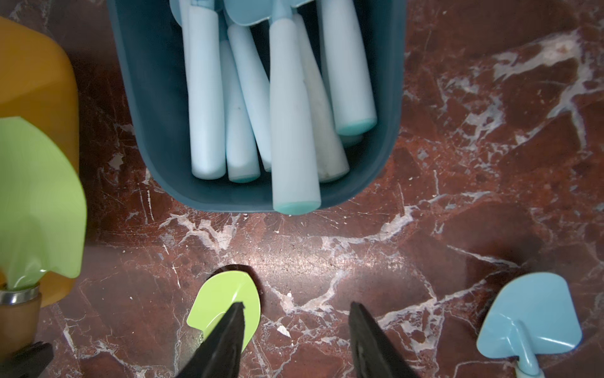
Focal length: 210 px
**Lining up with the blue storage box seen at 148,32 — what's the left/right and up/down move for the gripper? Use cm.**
left: 10.7, up: 11.4

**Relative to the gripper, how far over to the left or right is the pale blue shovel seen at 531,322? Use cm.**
right: 19.7

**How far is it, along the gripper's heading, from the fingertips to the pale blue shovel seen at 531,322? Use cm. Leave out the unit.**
5.2

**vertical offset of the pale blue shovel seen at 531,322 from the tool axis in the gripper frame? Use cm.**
down: 8.4

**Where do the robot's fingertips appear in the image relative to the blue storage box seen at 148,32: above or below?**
below

